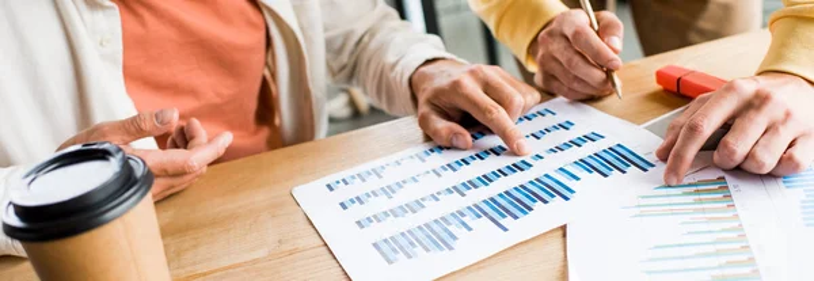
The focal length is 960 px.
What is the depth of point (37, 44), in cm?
114.9
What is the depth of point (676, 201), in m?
0.858
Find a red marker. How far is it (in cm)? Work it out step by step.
Location: (687, 80)
Opposite edges: (655, 76), (722, 86)
Span in the image = √((722 − 655)² + (86 − 76)²) = 68 px
Actual span ≈ 7.5 cm
Distance from the camera = focal length × actual span ÷ span in the image = 960 × 7.5 ÷ 68 = 105.9 cm
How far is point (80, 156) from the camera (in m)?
0.727
